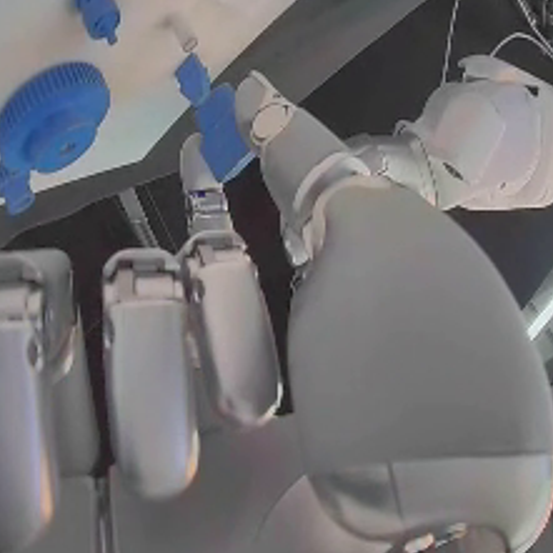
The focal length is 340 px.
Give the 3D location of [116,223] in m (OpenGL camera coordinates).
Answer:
(-0.390, 0.095, -0.762)

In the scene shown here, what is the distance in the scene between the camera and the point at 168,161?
39.7 centimetres

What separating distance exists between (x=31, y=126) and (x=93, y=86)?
0.033 m

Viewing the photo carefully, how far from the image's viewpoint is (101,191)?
31.6cm

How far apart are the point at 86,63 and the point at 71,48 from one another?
0.016 metres

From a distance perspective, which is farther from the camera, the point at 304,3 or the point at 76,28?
the point at 304,3

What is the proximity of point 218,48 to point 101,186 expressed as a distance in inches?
6.77

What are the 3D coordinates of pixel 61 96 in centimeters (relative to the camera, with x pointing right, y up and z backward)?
(-9.5, 6.0, -12.0)

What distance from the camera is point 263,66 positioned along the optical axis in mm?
308

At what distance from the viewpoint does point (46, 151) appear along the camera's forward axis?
13.2 cm

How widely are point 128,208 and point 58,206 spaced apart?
0.626m

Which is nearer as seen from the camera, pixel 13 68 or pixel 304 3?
pixel 13 68

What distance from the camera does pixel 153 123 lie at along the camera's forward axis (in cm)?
25.6

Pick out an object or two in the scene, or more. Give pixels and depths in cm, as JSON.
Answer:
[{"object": "blue gear", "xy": [56, 113], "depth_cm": 12.5}]

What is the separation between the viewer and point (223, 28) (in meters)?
0.191

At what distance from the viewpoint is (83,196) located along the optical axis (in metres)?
0.293

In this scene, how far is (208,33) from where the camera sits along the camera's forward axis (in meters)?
0.185
